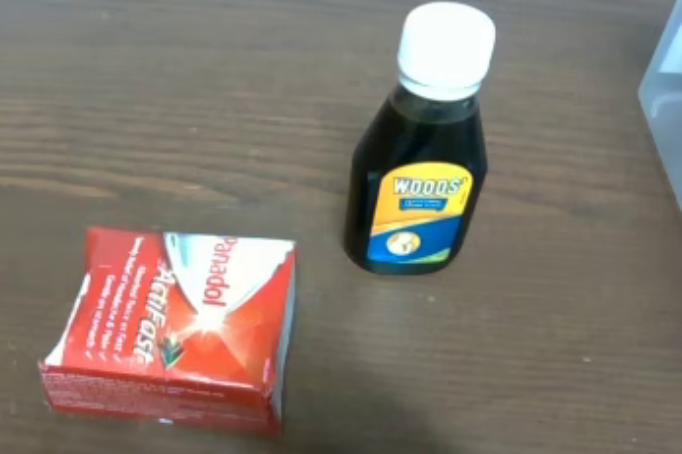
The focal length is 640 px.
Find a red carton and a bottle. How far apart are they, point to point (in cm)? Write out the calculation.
Red carton: pixel (170, 352), depth: about 21.9 cm
Bottle: pixel (419, 162), depth: about 23.4 cm
Offset in the image plane: about 11.2 cm
Depth offset = 23.4 - 21.9 = 1.5 cm
Straight-line distance = sqrt(offset in the image plane^2 + depth offset^2) = sqrt(11.2^2 + 1.5^2) = 11.3 cm
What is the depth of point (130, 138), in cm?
34.9
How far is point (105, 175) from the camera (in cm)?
33.0
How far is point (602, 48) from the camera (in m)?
0.41
